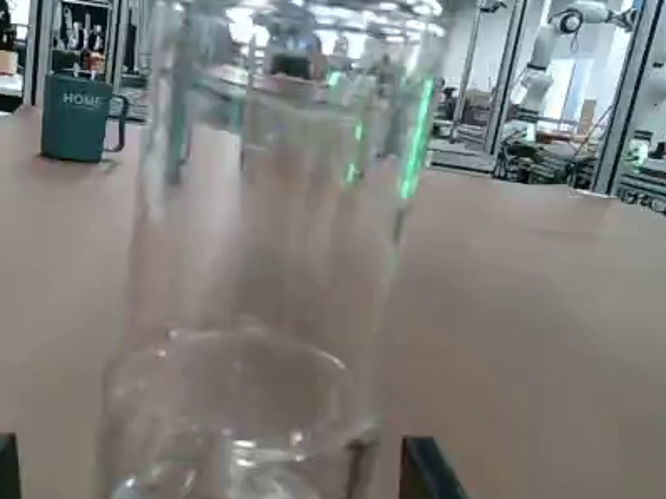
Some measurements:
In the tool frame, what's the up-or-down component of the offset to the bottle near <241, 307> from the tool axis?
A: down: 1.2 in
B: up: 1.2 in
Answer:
B
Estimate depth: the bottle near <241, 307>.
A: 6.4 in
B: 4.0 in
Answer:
A
